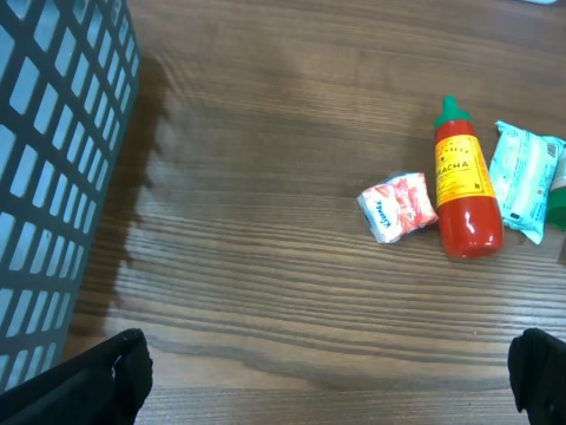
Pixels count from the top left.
**If this photo were placed immediately to the left of another photo, would the package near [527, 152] be closer to the join than to this photo's outer edge?**
yes

**If arms enter from the left and right edges of the photo and the nearer arm always does the grasp, should the right arm take the package?**
yes

**Between saying the bottle near [467, 202] is on the photo's right and saying it is on the photo's left, which is accurate, the first or the second?**
the first

**In the camera image, if the gripper moves a little to the right, is it moving away from or toward the bottle near [467, 202]?**
toward

